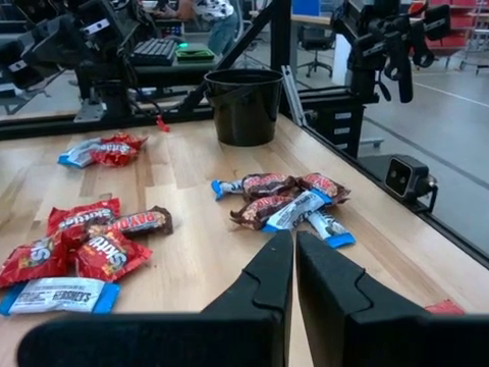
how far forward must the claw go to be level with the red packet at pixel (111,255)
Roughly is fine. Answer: The gripper's remaining advance to be level with the red packet at pixel (111,255) is 178 mm.
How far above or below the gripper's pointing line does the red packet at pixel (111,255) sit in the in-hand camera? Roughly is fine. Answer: To line the gripper up with the red packet at pixel (111,255) in its own frame, it must move 115 mm down.
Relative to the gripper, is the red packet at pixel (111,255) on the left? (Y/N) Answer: Y
